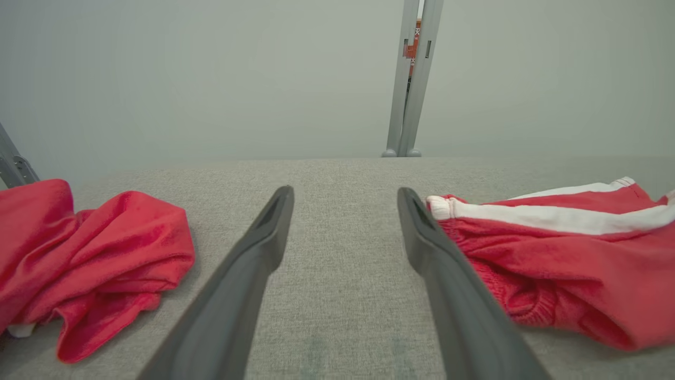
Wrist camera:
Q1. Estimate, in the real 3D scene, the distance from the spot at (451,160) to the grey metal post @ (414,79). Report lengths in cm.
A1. 30.3 cm

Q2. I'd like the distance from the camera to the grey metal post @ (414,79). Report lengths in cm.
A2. 58.8 cm

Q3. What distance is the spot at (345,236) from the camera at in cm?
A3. 22.7 cm

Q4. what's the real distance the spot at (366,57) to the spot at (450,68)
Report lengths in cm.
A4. 19.4 cm

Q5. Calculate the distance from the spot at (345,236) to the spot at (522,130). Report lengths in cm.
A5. 67.5 cm

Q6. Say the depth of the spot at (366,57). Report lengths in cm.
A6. 55.5 cm

